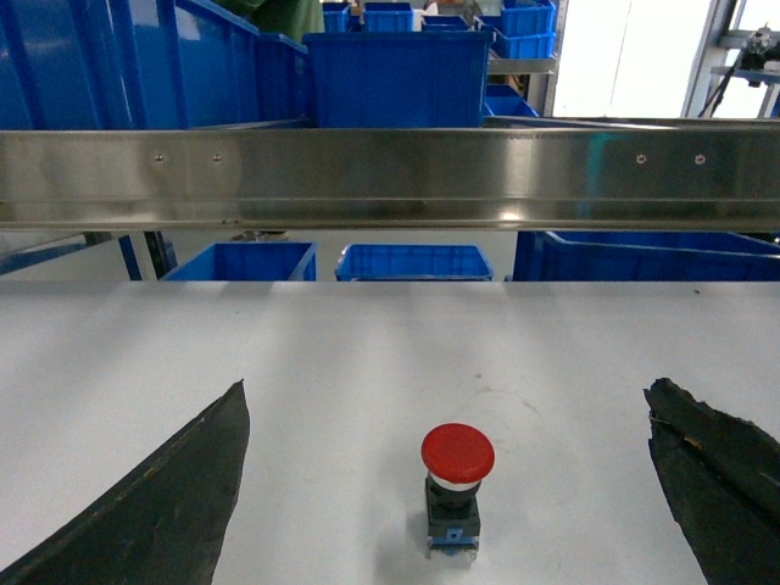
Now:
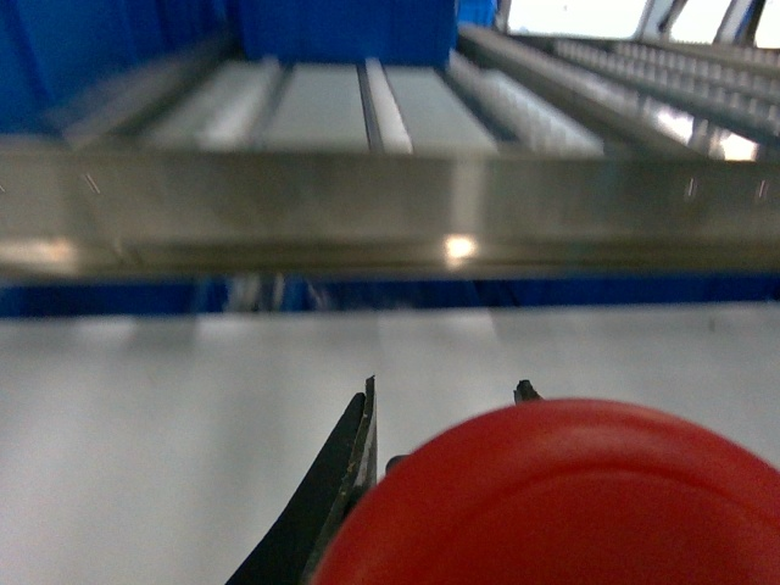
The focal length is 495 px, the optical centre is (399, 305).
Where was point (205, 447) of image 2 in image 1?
[276, 346]
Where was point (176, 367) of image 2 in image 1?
[257, 305]
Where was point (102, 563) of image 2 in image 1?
[202, 399]
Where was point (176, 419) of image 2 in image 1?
[255, 331]
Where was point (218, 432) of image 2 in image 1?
[286, 339]
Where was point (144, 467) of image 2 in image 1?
[232, 354]
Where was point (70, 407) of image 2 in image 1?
[181, 323]
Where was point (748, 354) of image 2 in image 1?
[729, 309]
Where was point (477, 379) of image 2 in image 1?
[488, 317]
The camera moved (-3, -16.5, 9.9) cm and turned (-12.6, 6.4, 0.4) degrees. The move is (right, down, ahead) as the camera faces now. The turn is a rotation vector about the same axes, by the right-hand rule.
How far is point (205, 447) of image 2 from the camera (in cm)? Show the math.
Match in image 1: (276, 346)
Lens distortion: small
Without the rotation = (276, 346) rotated by (12.6, -6.4, -0.4) degrees = (214, 237)
Parallax in y = 237 − 447 = -210 px
Pixels from centre = 237 − 305 = -68 px
Depth = (focal length × move down − pixels from centre × move ahead) ÷ parallax = (495 × (-16.5) − (-68) × 9.9) ÷ (-210) = (-8167.5 − (-673.2)) ÷ (-210) = -7494.3 ÷ (-210) = 35.7 cm
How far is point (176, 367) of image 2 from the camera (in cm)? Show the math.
Match in image 1: (257, 305)
Lens distortion: small
Without the rotation = (257, 305) rotated by (12.6, -6.4, -0.4) degrees = (190, 193)
Parallax in y = 193 − 367 = -174 px
Pixels from centre = 193 − 305 = -112 px
Depth = (focal length × move down − pixels from centre × move ahead) ÷ parallax = (495 × (-16.5) − (-112) × 9.9) ÷ (-174) = (-8167.5 − (-1108.8)) ÷ (-174) = -7058.7 ÷ (-174) = 40.6 cm
